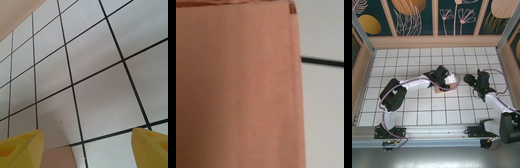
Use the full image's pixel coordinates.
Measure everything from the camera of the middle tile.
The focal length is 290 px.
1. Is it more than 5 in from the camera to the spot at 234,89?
no
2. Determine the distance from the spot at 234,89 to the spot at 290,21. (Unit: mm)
21
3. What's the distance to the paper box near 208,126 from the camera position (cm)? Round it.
6
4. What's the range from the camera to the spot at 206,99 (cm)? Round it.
6
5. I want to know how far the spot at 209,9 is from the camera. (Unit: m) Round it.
0.07
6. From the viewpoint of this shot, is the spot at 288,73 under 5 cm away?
no
